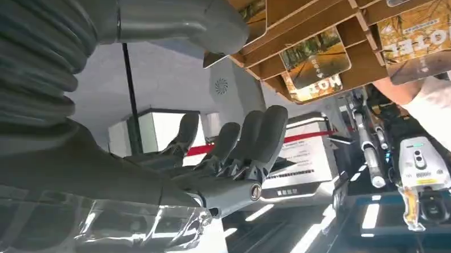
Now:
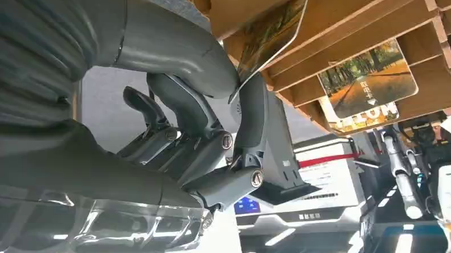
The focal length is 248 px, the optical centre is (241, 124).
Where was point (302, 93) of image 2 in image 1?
[267, 69]
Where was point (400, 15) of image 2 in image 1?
[335, 10]
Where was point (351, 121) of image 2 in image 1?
[308, 92]
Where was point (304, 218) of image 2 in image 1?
[282, 194]
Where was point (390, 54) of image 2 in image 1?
[332, 38]
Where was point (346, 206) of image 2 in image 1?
[321, 181]
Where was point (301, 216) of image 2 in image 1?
[279, 192]
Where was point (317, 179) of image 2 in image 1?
[294, 157]
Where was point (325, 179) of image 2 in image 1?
[302, 156]
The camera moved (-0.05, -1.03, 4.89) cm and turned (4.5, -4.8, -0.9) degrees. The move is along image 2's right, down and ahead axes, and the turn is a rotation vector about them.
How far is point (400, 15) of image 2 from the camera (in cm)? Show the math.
Same point in image 1: (335, 10)
Lens distortion: small
With the camera's turn undone = (335, 10) rotated by (-4.5, 4.8, 0.9) degrees = (358, 31)
Parallax in x = 358 - 400 = -42 px
Pixels from centre = 358 - 241 = 117 px
Depth = (focal length * move right - pixels from centre * move ahead) / parallax = (248 * (-0.05) - 117 * 4.89) / (-42) = (-12.4 - 572.13) / (-42) = -584.53 / (-42) = 13.9 cm
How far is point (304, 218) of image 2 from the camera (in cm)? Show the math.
Same point in image 1: (282, 194)
Lens distortion: small
With the camera's turn undone = (282, 194) rotated by (-4.5, 4.8, 0.9) degrees = (304, 218)
Parallax in x = 304 - 304 = 0 px, too small to triangulate
Depth ≈ 812.9 cm
